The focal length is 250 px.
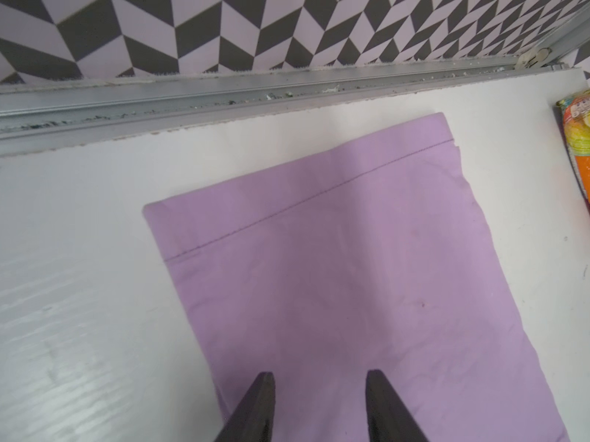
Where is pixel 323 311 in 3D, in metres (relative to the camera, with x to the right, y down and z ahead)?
(0.015, 0.044, 0.126)

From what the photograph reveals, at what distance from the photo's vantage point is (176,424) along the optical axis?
0.311 ft

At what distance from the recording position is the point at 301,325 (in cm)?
12.0

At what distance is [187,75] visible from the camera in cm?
17.4

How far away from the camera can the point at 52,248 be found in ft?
0.31

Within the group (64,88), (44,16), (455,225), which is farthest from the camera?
(455,225)

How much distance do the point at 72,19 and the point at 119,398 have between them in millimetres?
156

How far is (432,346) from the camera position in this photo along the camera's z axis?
0.476ft

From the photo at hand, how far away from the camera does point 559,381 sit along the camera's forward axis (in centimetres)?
18.7

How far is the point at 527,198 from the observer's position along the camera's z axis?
22.5cm

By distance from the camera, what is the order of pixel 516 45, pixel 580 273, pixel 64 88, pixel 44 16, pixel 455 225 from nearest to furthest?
pixel 44 16 → pixel 64 88 → pixel 455 225 → pixel 580 273 → pixel 516 45

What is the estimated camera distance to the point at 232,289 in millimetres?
112

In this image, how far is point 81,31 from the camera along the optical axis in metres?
0.13

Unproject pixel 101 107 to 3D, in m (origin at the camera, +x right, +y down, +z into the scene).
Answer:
(-0.112, -0.062, 0.150)

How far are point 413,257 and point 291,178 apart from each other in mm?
91

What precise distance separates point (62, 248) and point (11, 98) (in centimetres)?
9.4

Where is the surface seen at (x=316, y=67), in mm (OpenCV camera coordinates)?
(20, -125, 221)

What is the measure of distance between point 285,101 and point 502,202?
0.653 feet

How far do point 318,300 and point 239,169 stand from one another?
75mm

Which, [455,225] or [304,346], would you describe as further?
[455,225]

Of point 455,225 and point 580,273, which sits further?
point 580,273

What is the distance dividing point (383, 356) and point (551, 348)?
0.571ft

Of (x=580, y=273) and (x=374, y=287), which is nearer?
(x=374, y=287)
